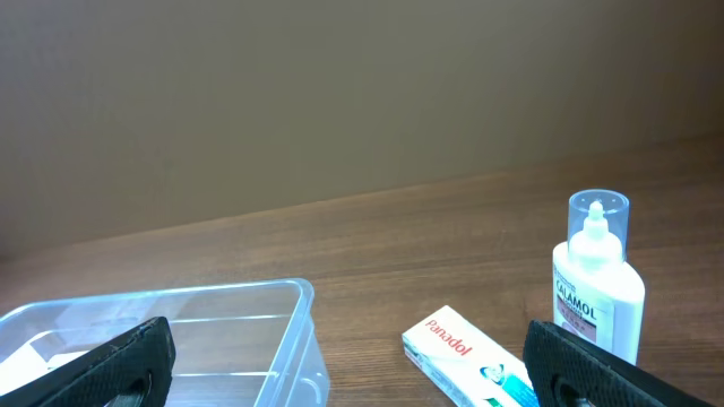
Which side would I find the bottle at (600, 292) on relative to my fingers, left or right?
That's right.
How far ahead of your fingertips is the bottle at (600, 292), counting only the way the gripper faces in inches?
3.9 in or so.
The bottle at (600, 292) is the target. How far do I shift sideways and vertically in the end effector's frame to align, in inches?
Move 5.5 in to the right and 2.5 in down.
